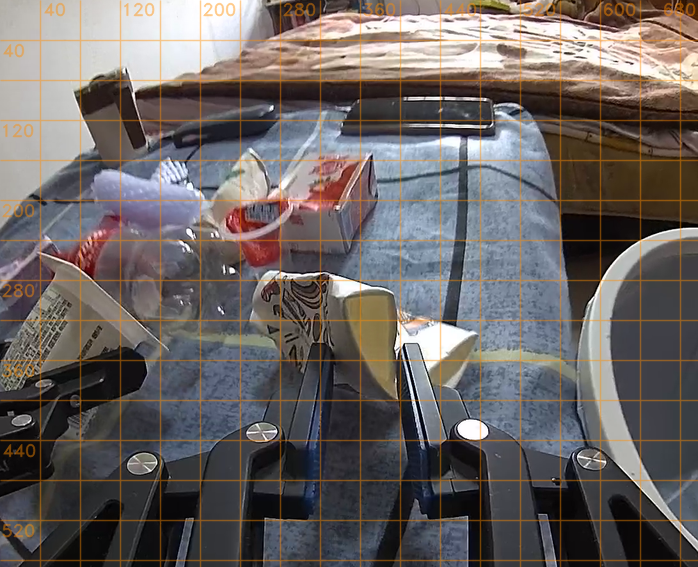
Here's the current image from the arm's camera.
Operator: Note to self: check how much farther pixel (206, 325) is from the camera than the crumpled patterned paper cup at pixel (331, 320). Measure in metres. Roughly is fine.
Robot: 0.09 m
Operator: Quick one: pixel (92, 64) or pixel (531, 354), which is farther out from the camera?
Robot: Pixel (92, 64)
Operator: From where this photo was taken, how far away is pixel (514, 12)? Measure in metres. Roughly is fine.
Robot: 1.80 m
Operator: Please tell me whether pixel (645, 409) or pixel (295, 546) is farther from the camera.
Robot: Pixel (645, 409)
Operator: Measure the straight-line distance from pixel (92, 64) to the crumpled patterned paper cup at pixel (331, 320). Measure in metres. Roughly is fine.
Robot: 1.70 m
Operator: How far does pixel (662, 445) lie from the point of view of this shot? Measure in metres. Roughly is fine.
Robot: 0.21 m
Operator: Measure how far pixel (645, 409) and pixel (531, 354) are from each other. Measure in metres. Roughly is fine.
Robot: 0.17 m
